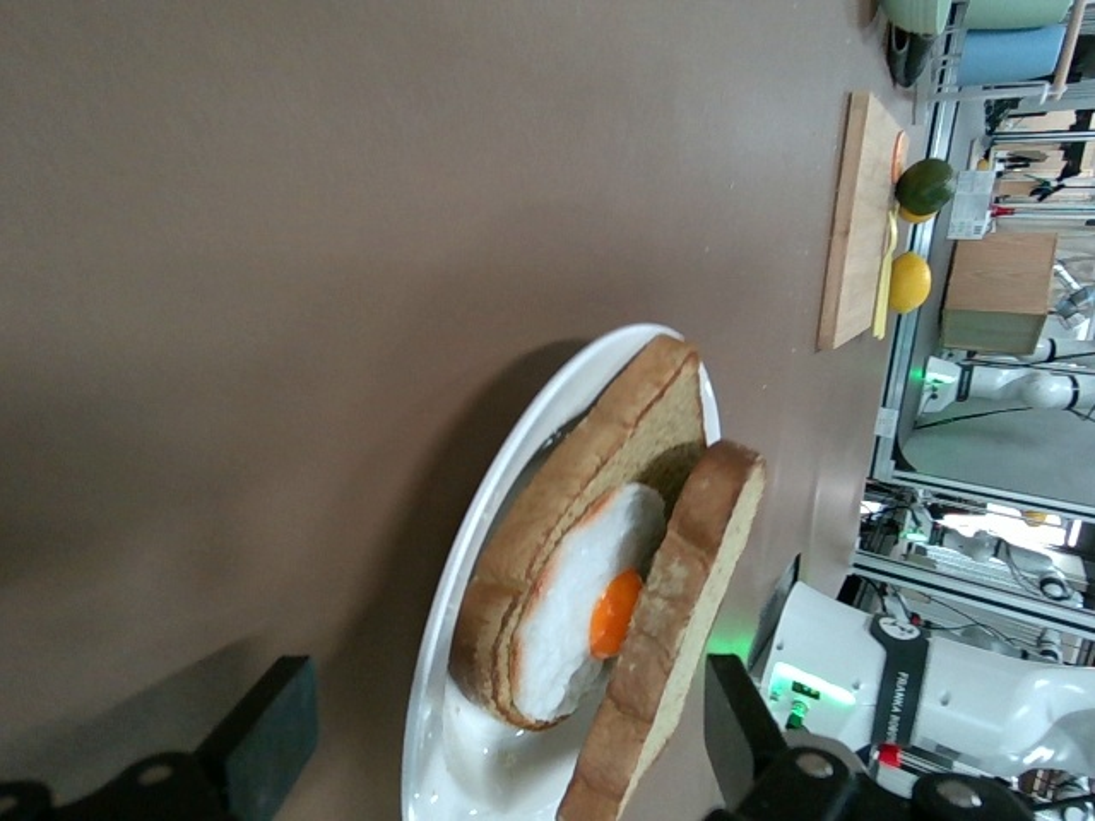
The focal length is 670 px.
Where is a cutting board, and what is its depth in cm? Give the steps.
Pixel: (864, 187)
Edges: (844, 343), (879, 102)
Size in the image = √((879 - 844)² + (343 - 102)²) = 244 px
Actual size ≈ 23.9 cm
Depth = focal length × actual size / size in the image = 670 × 23.9 / 244 = 65.6 cm
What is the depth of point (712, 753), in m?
0.141
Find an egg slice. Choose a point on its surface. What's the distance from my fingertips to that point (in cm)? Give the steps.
Where the fingertips would meet: pixel (511, 669), depth ≈ 16.4 cm
Egg slice: pixel (618, 534), depth ≈ 23.3 cm
Ahead = object depth - fingertip depth = 23.3 - 16.4 = 6.9 cm
Right of the fingertips ≈ 3.3 cm
Down from the fingertips ≈ -2.1 cm
Distance = √(ahead² + right² + down²) = √(6.9² + 3.3² + (-2.1)²) = 7.9 cm
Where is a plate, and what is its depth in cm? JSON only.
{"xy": [469, 765], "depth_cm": 23.0}
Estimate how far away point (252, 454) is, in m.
0.149
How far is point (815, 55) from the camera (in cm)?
48.1
